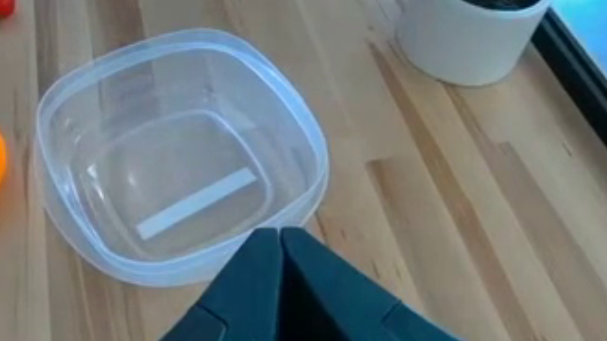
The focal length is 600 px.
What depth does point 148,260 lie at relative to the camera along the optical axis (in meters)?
0.373

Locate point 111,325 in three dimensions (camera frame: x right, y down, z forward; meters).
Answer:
(-0.114, 0.092, 0.347)

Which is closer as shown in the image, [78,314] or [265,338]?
[265,338]

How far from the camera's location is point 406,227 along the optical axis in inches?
16.43

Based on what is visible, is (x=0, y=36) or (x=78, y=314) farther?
(x=0, y=36)

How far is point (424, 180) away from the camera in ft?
1.448

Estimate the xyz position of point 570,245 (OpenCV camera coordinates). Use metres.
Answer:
(0.177, 0.050, 0.430)

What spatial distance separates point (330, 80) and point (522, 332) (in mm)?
223

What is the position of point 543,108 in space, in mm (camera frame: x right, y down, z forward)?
(186, -49, 498)

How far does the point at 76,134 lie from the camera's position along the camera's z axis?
41.7 centimetres

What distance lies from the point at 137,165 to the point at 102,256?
7.4 centimetres

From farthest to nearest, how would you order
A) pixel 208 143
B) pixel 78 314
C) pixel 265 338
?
1. pixel 208 143
2. pixel 78 314
3. pixel 265 338

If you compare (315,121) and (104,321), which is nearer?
(104,321)

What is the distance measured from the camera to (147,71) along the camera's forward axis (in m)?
0.455

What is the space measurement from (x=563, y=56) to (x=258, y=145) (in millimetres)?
269

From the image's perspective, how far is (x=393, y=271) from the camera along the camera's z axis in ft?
1.302

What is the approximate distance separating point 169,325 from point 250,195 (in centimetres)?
10.5

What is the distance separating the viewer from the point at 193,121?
0.438 m

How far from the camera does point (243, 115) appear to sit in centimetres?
44.7

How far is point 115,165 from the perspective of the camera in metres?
0.408

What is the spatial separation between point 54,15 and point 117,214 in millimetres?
202

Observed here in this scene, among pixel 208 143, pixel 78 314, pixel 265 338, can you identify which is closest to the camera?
pixel 265 338

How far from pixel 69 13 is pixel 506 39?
0.350 meters
